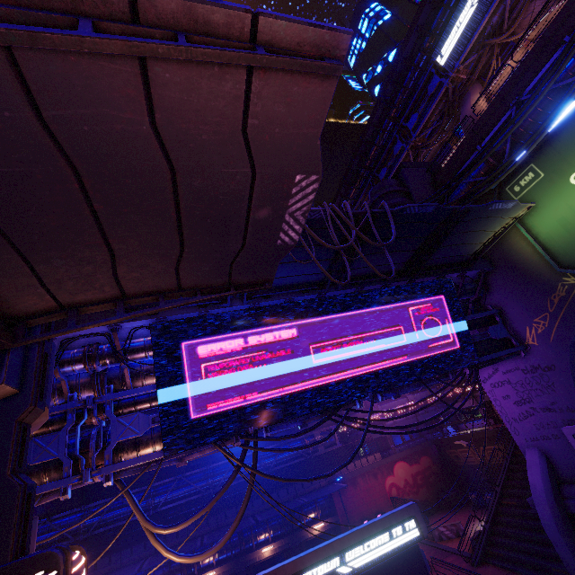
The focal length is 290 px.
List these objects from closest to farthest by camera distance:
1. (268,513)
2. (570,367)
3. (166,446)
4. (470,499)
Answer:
1. (166,446)
2. (570,367)
3. (268,513)
4. (470,499)

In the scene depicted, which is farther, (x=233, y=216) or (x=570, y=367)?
(x=570, y=367)

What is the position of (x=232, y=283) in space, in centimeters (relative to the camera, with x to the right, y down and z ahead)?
(-101, -7, 527)

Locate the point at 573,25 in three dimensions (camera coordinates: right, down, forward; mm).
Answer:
(14067, -12874, 14133)

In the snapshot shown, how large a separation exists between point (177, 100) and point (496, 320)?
19.2 metres

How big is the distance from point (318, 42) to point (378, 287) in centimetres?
1226

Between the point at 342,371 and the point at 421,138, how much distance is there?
3886 centimetres

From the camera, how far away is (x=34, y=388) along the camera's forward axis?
4.36 meters

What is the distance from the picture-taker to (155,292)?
4.86 m

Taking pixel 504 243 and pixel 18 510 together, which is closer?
pixel 18 510

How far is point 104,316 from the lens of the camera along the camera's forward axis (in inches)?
393

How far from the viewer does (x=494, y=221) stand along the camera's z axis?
12711mm

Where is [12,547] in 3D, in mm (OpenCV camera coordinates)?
(-3304, 3120, 3449)

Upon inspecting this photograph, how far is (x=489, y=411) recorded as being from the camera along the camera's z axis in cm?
3222

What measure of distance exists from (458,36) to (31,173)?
4297 centimetres

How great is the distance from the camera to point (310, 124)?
9.92 feet

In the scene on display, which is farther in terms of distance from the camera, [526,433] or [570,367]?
[526,433]

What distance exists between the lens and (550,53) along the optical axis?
15094mm

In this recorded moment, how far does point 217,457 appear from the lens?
148ft

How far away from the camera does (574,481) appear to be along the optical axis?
46.0 ft

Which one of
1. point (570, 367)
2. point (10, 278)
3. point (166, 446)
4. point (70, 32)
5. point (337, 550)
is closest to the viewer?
point (70, 32)

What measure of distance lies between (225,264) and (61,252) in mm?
2122

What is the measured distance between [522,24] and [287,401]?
143ft
